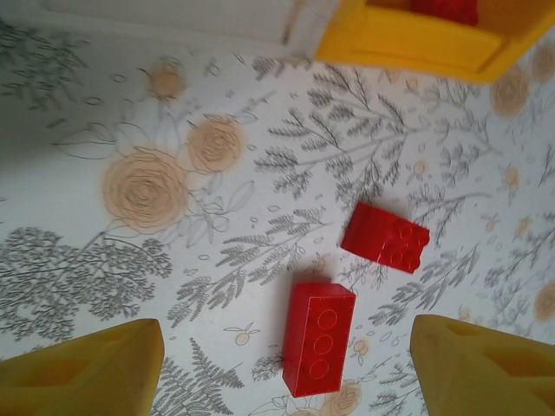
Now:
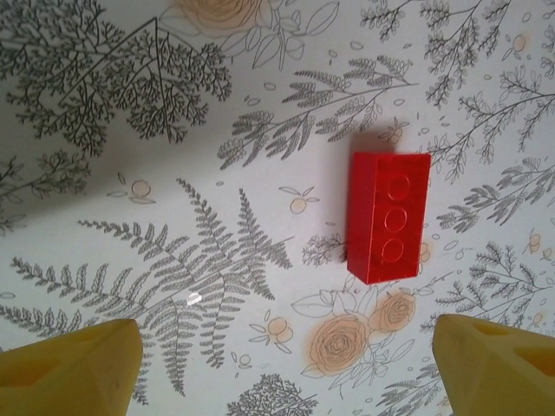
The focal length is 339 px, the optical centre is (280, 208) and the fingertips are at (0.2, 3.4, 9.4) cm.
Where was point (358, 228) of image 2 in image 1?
[294, 351]
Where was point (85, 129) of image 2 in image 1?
[56, 325]
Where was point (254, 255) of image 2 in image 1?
[210, 384]
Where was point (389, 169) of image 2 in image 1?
[318, 306]
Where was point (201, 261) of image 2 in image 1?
[165, 399]
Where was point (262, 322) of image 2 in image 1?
out of view
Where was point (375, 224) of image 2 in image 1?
[305, 351]
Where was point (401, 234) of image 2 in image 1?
[327, 355]
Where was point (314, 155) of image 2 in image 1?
[250, 298]
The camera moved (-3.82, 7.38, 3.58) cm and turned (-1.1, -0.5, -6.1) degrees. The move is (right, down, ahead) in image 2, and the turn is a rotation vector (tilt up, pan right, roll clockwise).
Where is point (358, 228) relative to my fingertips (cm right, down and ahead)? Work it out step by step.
Match in image 1: (294, 351)
Lens distortion: small
Corrected for the turn = (294, 351) rotated by (1.1, 0.5, 6.1) degrees = (282, 344)
Disparity in y = 344 - 228 = 116 px
Pixels from centre = 344 - 208 = 136 px
Depth = (focal length * move down - pixels from centre * move ahead) / disparity = (339 * 7.38 - 136 * 3.58) / 116 = (2501.82 - 486.88) / 116 = 2014.94 / 116 = 17.4 cm
Right of the camera = (x - centre x) * depth / focal length = (358 - 280) * 17.4 / 339 = 4.0 cm
Down from the camera = (y - centre y) * depth / focal length = (228 - 208) * 17.4 / 339 = 1.0 cm
From the fingertips = (right, down, depth) - fingertips = (4.0, 1.0, 17.4) - (0.2, 3.4, 9.4) = (3.8, -2.4, 8.0) cm
Between the fingers? no
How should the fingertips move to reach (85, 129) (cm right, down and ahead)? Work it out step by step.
Match in image 1: (56, 325)
Lens distortion: small
Corrected for the turn = (56, 325) rotated by (1.1, 0.5, 6.1) degrees = (51, 293)
Disparity in y = 293 - 129 = 164 px
Pixels from centre = 293 - 208 = 85 px
Depth = (focal length * move down - pixels from centre * move ahead) / disparity = (339 * 7.38 - 85 * 3.58) / 164 = (2501.82 - 304.3) / 164 = 2197.52 / 164 = 13.4 cm
Right of the camera = (x - centre x) * depth / focal length = (85 - 280) * 13.4 / 339 = -7.7 cm
Down from the camera = (y - centre y) * depth / focal length = (129 - 208) * 13.4 / 339 = -3.1 cm
From the fingertips = (right, down, depth) - fingertips = (-7.7, -3.1, 13.4) - (0.2, 3.4, 9.4) = (-7.9, -6.5, 4.0) cm
Between the fingers? no
